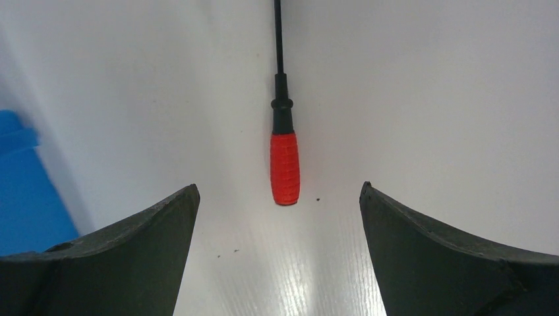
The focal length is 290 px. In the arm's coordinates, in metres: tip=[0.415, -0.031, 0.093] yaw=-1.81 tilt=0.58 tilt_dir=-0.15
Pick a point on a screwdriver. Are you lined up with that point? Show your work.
Screwdriver: at (284, 151)
Going straight down, the gripper lands at: (284, 154)
Error right in the picture ≈ 0.000 m
Error up in the picture ≈ 0.002 m
Picture right, in the arm's axes = (cos(yaw), sin(yaw)) = (cos(-1.81), sin(-1.81)) = (-0.237, -0.972)
Picture up, in the arm's axes = (-sin(yaw), cos(yaw)) = (0.972, -0.237)
Move = error right × picture right + error up × picture up = 0.000 × (-0.237, -0.972) + 0.002 × (0.972, -0.237) = (0.002, 0.000) m
Target = tip + move = (0.415, -0.031) + (0.002, 0.000) = (0.417, -0.031) m
Distance to move = √(0.002² + 0.000²) = 0.002 m
Lined up (within 0.02 m)? 0.002 < 0.02, so yes
